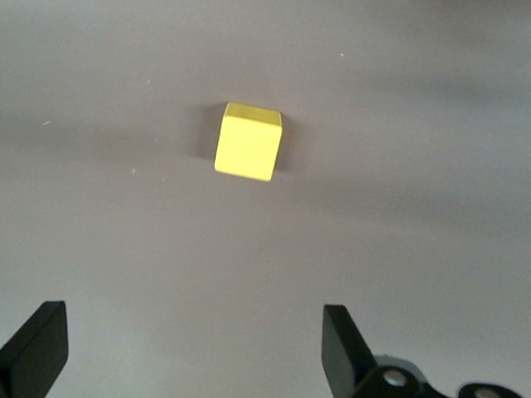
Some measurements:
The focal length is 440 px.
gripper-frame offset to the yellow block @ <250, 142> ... Right by 31mm, up by 48mm and forward by 206mm
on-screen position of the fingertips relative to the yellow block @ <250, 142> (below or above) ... Below
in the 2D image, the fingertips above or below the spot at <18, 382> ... Above
